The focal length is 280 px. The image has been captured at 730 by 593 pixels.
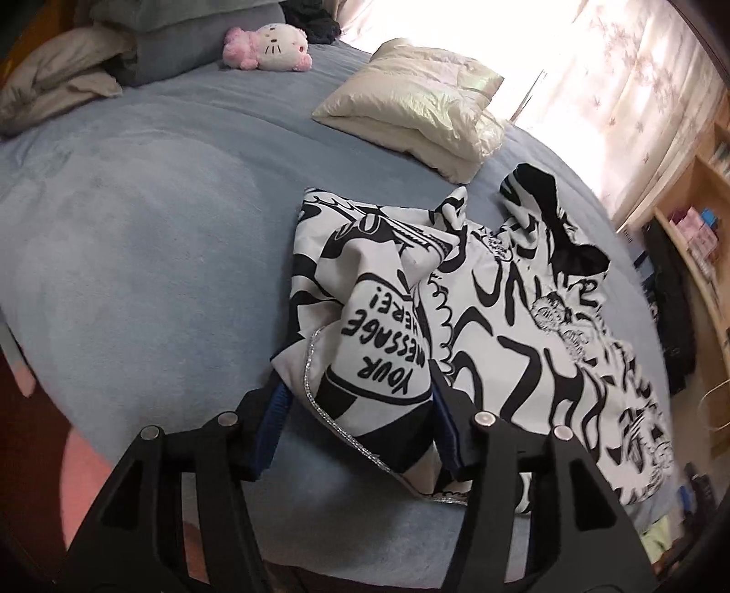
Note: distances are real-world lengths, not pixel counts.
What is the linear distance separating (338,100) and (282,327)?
0.379 meters

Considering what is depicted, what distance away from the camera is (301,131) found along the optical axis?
36.9cm

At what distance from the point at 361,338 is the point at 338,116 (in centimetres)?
42.0

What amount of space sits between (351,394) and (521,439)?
2.38 inches

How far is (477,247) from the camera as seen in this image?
294mm

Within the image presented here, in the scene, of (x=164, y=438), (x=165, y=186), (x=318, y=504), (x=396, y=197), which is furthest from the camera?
(x=396, y=197)

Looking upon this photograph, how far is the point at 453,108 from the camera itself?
0.359 m

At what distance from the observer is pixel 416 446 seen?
9.4cm

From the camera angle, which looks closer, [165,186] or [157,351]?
[157,351]

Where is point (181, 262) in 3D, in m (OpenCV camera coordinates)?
(-0.143, -0.024, 0.194)

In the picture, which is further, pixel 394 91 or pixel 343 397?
pixel 394 91

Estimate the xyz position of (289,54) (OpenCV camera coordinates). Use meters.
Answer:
(-0.174, -0.588, 0.498)

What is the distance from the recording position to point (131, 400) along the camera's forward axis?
0.416 ft

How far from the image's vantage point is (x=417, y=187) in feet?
1.236

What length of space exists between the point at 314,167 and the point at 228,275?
189 millimetres

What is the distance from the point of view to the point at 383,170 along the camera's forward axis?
0.371 m

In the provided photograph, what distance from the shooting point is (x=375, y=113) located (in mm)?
372
